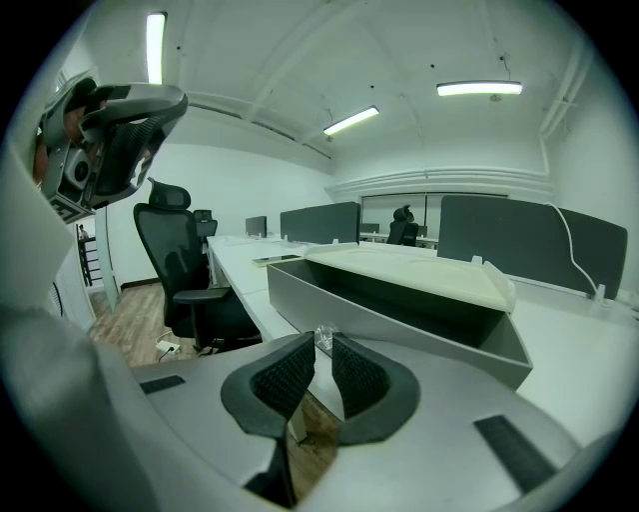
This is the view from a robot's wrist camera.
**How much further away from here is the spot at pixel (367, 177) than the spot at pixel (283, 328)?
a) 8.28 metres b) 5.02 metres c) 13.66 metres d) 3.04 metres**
d)

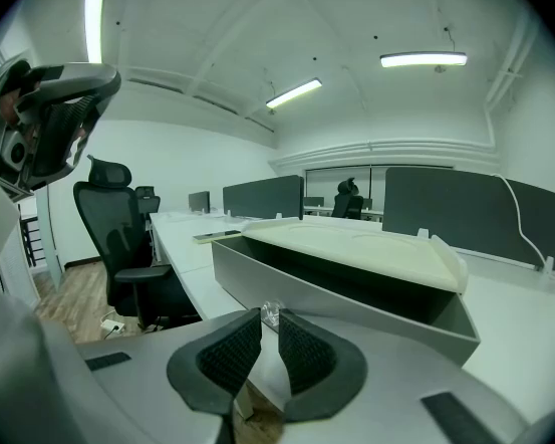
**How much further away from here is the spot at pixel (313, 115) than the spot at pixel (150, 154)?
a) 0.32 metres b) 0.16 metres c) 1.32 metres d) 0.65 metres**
c)

